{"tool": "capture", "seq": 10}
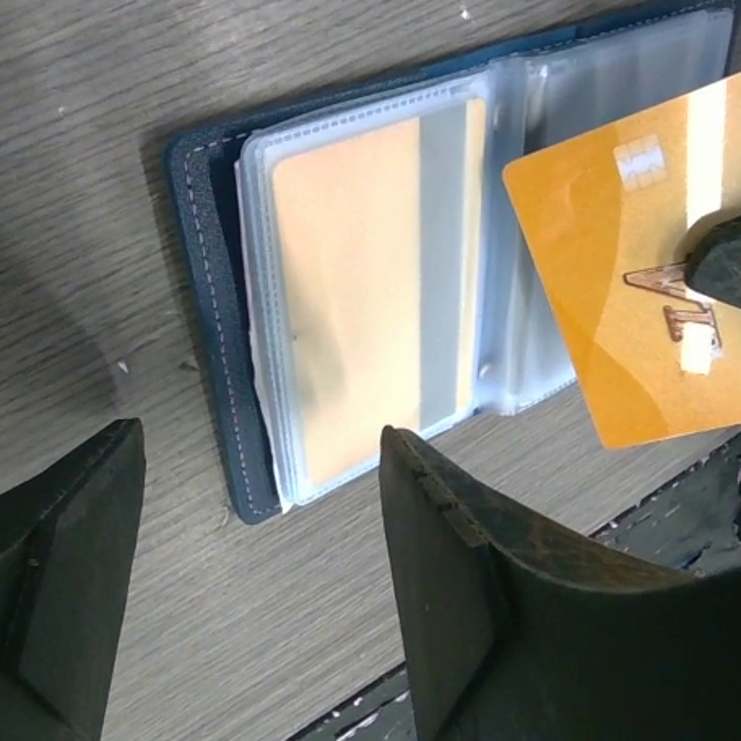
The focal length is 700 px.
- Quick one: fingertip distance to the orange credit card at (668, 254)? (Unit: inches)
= 3.9
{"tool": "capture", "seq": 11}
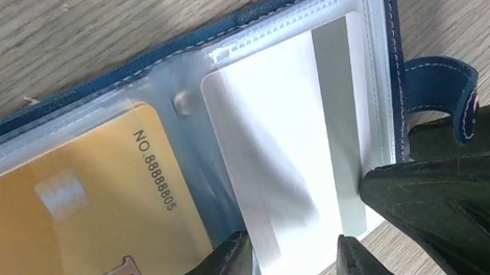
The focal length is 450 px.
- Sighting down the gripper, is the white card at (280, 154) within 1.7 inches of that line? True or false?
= True.
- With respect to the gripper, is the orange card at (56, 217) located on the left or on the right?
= left
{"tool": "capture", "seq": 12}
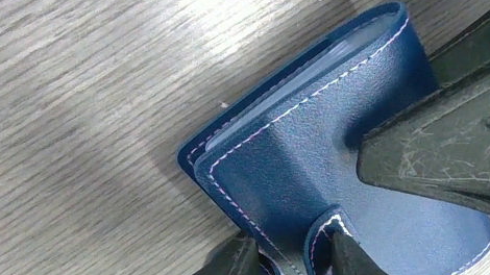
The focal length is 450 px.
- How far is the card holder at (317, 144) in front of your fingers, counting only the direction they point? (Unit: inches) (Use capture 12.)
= 0.5
